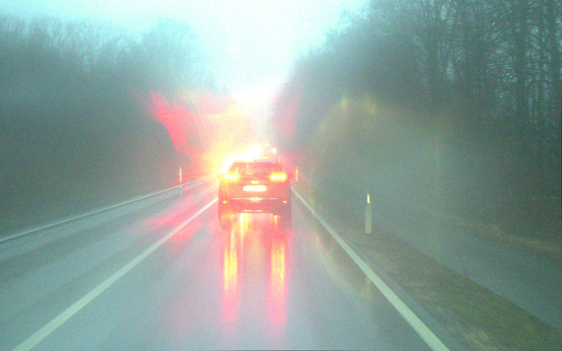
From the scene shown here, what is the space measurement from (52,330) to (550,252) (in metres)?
12.0

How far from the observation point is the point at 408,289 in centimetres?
1203

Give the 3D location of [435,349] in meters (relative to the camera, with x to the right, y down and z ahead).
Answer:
(1.30, 1.47, 8.33)

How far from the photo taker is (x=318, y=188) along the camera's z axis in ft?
74.8

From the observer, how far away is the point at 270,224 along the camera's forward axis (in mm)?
22641

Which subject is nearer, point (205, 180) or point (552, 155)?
point (205, 180)

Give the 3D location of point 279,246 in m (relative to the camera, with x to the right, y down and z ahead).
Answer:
(0.00, 1.68, 22.74)

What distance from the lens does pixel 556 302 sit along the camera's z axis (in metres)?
11.8

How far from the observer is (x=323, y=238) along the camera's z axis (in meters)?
22.7

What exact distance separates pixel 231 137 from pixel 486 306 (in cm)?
1293

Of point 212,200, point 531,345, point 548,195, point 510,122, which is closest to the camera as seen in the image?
point 531,345

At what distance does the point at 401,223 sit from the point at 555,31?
15.3m

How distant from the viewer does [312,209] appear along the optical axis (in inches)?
895

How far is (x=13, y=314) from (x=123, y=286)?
278 centimetres

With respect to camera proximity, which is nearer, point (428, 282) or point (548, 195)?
point (428, 282)

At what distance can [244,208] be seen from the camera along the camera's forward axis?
22.7 meters

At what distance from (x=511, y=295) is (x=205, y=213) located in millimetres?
11861

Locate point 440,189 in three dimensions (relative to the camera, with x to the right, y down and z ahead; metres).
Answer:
(8.63, 0.93, 53.65)

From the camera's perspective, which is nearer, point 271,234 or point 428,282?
point 428,282

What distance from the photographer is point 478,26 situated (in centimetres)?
3674

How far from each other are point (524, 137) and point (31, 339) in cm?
4002

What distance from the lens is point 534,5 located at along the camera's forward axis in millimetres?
33585

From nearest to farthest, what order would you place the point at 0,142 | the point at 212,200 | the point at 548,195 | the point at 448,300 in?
the point at 448,300 < the point at 212,200 < the point at 548,195 < the point at 0,142
